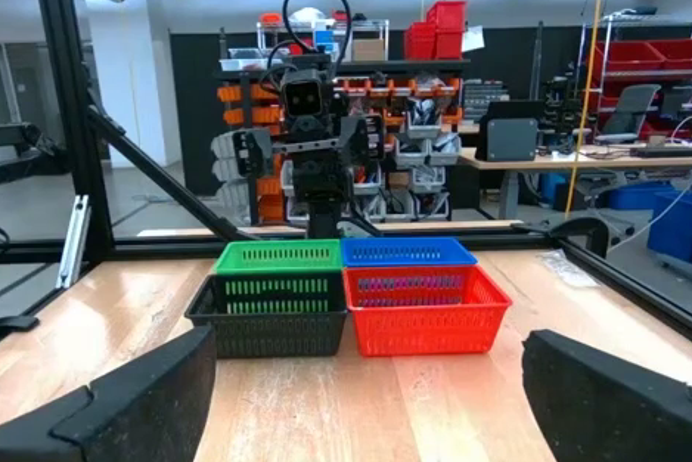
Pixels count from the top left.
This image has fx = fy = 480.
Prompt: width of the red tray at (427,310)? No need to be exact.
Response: 139 mm

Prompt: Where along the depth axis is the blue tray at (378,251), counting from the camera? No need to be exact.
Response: 606 mm

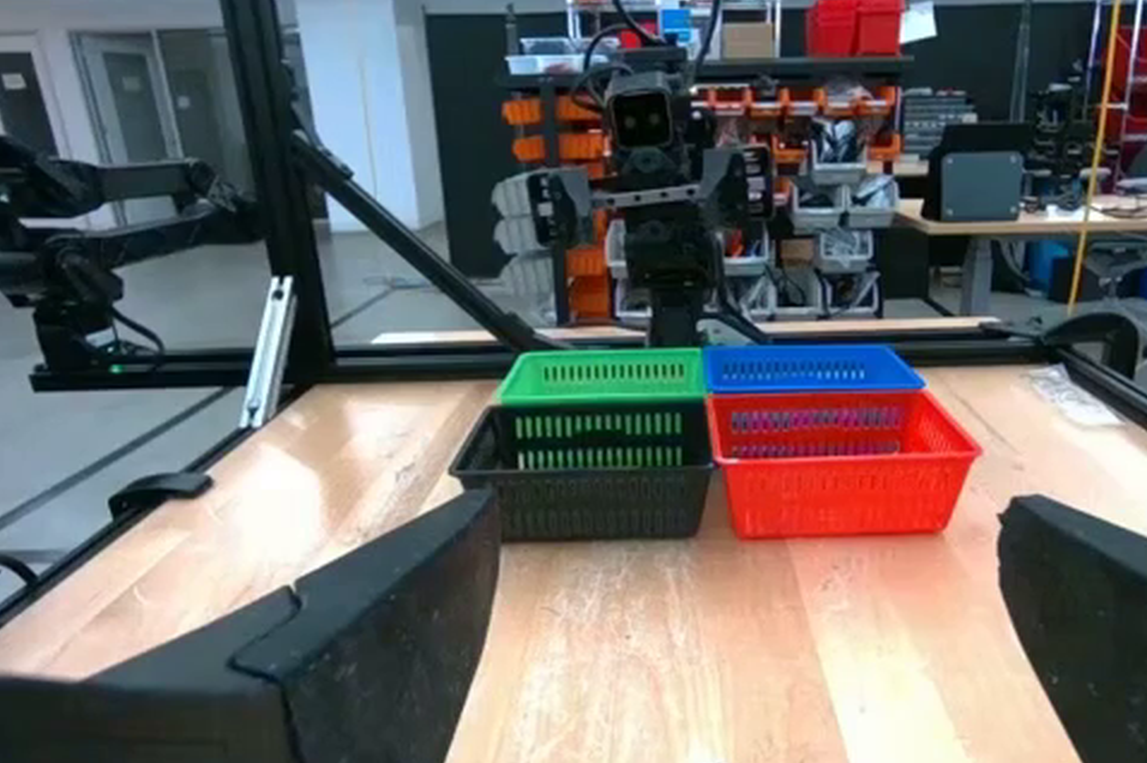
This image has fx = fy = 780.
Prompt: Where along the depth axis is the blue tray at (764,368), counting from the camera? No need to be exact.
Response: 607 mm

